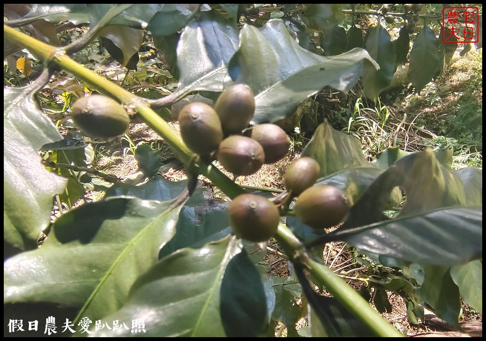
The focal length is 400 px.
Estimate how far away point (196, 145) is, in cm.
10.7
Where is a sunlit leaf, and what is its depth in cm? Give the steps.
Pixel: (93, 255)
Edges: (4, 300), (182, 204)
Apparent size = sqrt((182 - 4)^2 + (300 - 204)^2) = 202 px
True size: about 5.5 cm
Distance from the camera = focal length * true size / apparent size = 400 * 5.5 / 202 = 10.9 cm
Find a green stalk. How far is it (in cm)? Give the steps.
Pixel: (207, 172)
Edges: (3, 26), (400, 335)
Apparent size = sqrt((400 - 3)^2 + (335 - 26)^2) = 503 px
True size: about 14.3 cm
Distance from the camera = focal length * true size / apparent size = 400 * 14.3 / 503 = 11.4 cm
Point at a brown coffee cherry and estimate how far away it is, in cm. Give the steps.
Pixel: (100, 117)
Edges: (71, 107), (128, 125)
Apparent size = sqrt((128 - 71)^2 + (125 - 107)^2) = 60 px
True size: about 1.6 cm
Distance from the camera = focal length * true size / apparent size = 400 * 1.6 / 60 = 10.7 cm
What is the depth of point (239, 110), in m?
0.110
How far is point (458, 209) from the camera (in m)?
0.107
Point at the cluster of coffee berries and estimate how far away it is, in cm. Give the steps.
Pixel: (232, 132)
Edges: (181, 110), (285, 154)
Apparent size = sqrt((285 - 181)^2 + (154 - 110)^2) = 113 px
True size: about 3.1 cm
Distance from the camera = focal length * true size / apparent size = 400 * 3.1 / 113 = 11.0 cm
